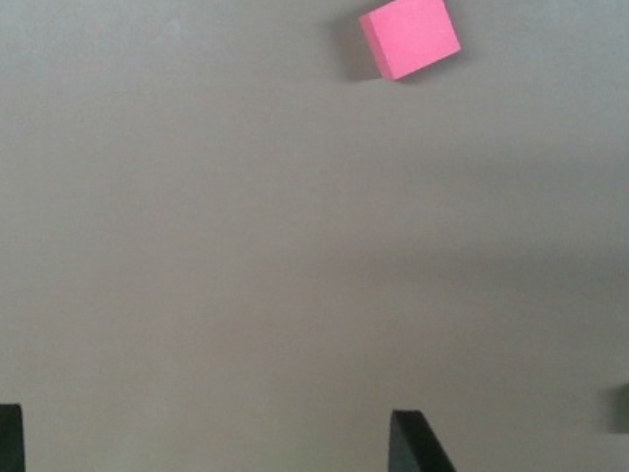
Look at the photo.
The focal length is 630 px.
[request] What's the distance from my viewpoint to the surface at x=78, y=347? No need to be exact.
[reply] Measured from the camera, the surface at x=78, y=347 is 25 inches away.
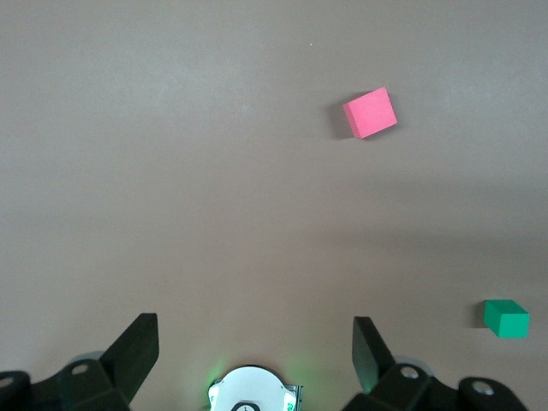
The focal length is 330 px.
[request] What's the distance from my viewpoint to the surface at x=412, y=243? No need to be exact.
[reply] Measured from the camera, the surface at x=412, y=243 is 24 inches away.
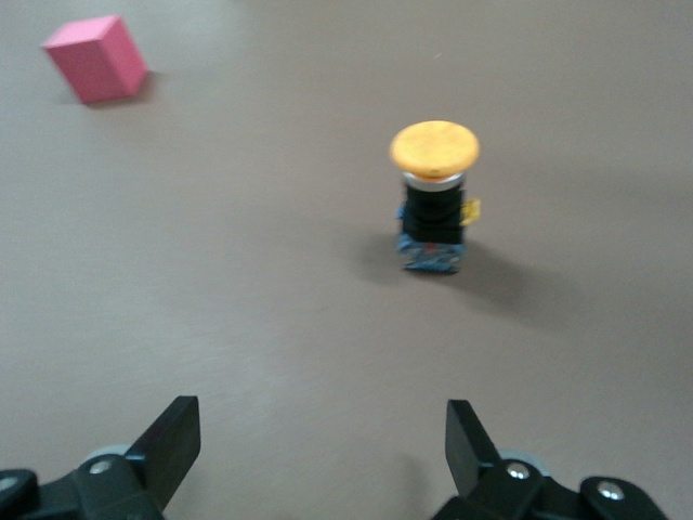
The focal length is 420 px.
[request] What's the distance from my viewpoint to the surface at x=345, y=50? No need to be exact.
[reply] Measured from the camera, the surface at x=345, y=50 is 17 inches away.
